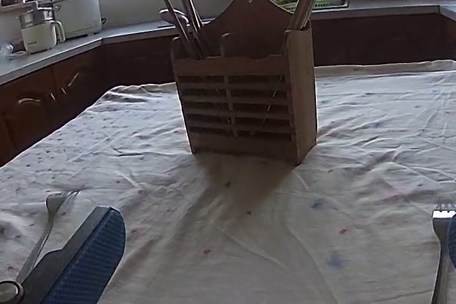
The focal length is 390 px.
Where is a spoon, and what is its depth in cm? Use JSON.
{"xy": [56, 200], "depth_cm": 34.1}
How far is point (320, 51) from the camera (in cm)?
147.0
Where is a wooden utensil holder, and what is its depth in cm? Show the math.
Location: (245, 100)
Edge pixels: (175, 81), (313, 72)
Apparent size = √((313 − 175)² + (81 − 72)²) = 138 px
True size ≈ 15.8 cm
Depth = focal length × true size / apparent size = 390 × 15.8 / 138 = 44.7 cm
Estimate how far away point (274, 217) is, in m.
0.317
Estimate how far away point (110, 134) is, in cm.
54.8
